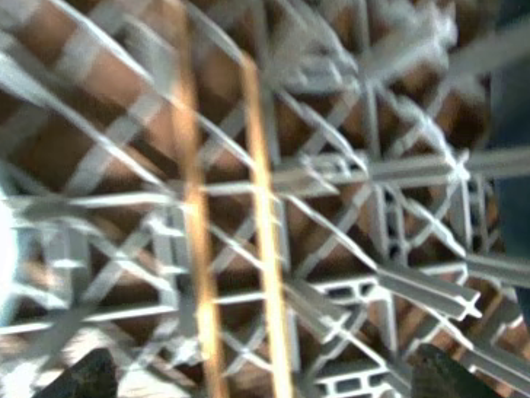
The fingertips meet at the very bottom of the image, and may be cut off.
the chopsticks seen at x=268, y=245 distance along gripper axis (meters): 0.14
